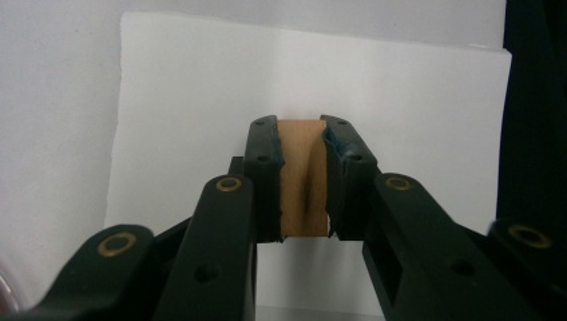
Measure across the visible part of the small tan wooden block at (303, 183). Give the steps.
Real size ≈ 3.8 cm
Edge pixels: (302, 119), (304, 235)
Apparent size = √((304 − 302)² + (235 − 119)²) = 116 px
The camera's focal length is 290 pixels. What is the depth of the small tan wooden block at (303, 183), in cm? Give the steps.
Distance from the camera = focal length × real size ÷ apparent size = 290 × 3.8 ÷ 116 = 9.5 cm
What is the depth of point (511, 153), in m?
0.110
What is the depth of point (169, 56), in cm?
10.9
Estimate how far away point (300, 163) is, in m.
0.095
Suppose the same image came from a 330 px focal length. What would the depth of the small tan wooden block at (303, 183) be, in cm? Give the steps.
Distance from the camera = focal length × real size ÷ apparent size = 330 × 3.8 ÷ 116 = 10.8 cm
